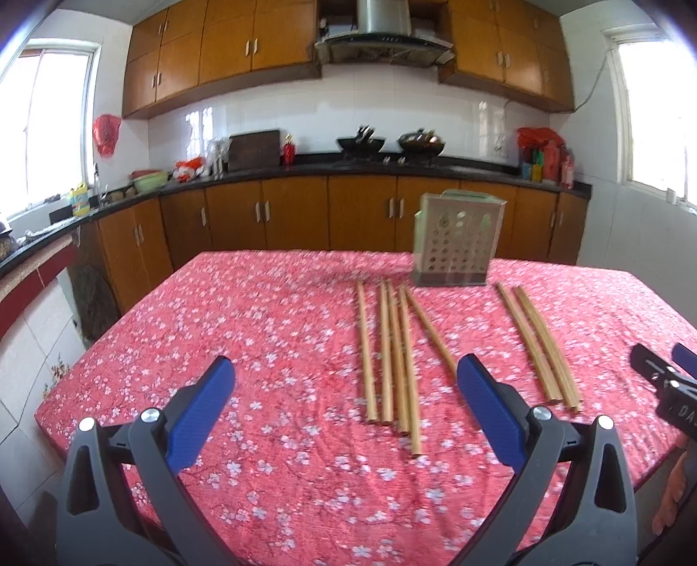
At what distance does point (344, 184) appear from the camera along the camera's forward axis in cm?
139.7

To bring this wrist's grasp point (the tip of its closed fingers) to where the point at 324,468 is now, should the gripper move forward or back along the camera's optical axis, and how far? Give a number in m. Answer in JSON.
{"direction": "forward", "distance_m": 0.029}

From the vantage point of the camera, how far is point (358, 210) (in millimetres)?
1463

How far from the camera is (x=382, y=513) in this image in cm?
12.6

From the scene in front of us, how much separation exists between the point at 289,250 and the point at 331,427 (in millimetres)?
1457

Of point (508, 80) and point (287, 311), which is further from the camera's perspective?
point (508, 80)

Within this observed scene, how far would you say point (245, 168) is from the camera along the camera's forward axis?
178.5 cm

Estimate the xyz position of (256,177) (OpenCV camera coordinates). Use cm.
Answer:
(-51.9, -60.8, 137.5)

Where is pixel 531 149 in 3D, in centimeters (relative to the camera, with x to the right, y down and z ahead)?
(149.3, -109.8, 158.6)

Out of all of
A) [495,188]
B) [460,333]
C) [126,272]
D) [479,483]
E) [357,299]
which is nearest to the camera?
[479,483]

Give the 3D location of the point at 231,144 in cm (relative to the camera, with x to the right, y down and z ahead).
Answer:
(-88.9, -107.0, 171.3)

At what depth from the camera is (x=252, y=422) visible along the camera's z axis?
19.2cm

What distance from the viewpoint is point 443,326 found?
0.314 m

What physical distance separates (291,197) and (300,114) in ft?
2.708

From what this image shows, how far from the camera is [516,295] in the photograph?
37.9 cm

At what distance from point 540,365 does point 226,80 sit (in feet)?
6.858

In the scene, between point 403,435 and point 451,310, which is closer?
point 403,435

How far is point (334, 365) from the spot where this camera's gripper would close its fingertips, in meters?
0.138

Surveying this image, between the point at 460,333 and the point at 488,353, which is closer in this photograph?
the point at 488,353

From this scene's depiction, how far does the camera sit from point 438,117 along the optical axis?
1.671m

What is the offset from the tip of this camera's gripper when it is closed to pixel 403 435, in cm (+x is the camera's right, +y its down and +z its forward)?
(4.4, 8.4, 5.3)

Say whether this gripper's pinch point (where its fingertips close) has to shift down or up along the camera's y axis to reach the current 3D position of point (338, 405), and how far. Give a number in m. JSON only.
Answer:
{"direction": "down", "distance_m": 0.070}

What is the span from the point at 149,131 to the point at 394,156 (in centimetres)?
221.1

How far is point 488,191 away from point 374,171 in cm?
70.6

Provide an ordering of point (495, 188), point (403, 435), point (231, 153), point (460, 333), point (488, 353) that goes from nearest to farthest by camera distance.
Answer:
point (403, 435) < point (488, 353) < point (460, 333) < point (495, 188) < point (231, 153)

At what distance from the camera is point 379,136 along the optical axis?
5.775ft

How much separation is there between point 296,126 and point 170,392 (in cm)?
200.6
